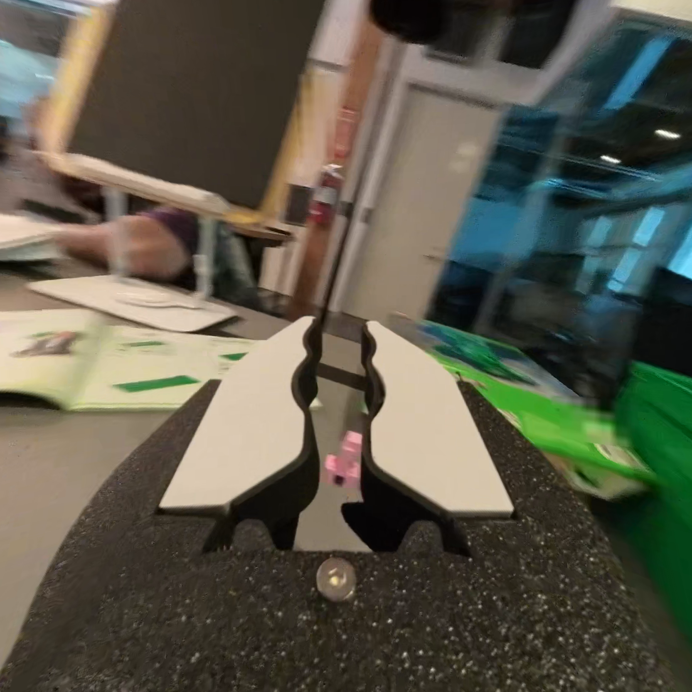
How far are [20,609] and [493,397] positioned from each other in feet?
1.02

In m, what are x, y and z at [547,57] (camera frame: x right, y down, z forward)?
(1.718, -2.472, 2.930)

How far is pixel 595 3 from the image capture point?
2.29 meters

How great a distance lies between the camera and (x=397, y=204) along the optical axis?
11.910ft

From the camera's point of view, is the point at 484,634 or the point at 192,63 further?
the point at 192,63

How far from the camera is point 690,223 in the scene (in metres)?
4.32

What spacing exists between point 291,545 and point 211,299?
507mm

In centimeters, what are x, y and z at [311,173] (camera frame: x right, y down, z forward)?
(-39.7, -188.0, 365.9)

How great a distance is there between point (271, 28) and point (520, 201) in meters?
3.84

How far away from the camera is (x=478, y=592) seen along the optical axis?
0.159 feet

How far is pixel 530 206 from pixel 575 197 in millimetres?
1510

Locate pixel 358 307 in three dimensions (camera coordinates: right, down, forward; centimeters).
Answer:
(12.6, -44.8, 398.9)

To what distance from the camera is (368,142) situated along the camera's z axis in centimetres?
160.7

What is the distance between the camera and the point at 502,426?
8.1 centimetres

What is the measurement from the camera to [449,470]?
70 mm

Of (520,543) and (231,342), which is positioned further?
(231,342)

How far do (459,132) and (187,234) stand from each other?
360.1 cm

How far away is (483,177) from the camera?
3.54 metres

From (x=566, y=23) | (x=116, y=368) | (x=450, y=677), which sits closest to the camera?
(x=450, y=677)

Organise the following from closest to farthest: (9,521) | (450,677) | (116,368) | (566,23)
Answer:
(450,677) → (9,521) → (116,368) → (566,23)

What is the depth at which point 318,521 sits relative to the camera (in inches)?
8.16

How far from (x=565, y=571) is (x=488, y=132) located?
4.14 metres

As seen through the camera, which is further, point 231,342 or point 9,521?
point 231,342
